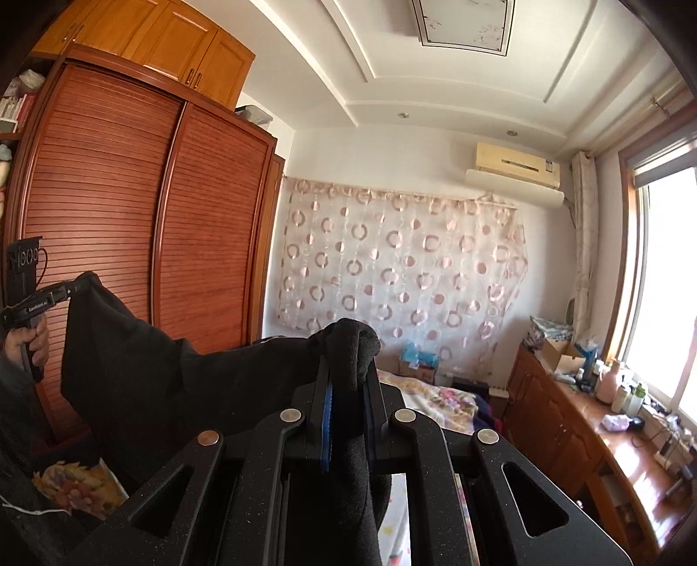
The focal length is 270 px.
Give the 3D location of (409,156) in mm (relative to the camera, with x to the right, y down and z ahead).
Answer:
(549, -1245, 2139)

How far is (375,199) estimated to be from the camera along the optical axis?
88.58 inches

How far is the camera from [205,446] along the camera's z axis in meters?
0.058

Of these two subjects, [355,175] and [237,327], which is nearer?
[237,327]

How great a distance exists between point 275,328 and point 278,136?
6.330 ft

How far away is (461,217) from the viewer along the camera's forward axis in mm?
2043

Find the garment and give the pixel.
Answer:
(174, 383)

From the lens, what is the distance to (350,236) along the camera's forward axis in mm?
2346

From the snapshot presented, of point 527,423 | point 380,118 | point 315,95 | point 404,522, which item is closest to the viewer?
point 404,522

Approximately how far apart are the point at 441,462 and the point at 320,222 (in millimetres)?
2487

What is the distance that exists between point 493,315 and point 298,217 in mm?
1967

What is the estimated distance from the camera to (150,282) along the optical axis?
92.1cm

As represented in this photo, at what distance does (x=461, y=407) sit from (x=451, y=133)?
223.0cm

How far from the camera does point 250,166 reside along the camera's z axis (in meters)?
1.338

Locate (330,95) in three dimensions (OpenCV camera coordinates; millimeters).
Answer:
(-138, -1614, 1721)

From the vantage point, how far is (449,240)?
6.862 ft

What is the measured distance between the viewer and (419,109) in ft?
5.886

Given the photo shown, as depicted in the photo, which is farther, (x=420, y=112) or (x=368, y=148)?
(x=368, y=148)
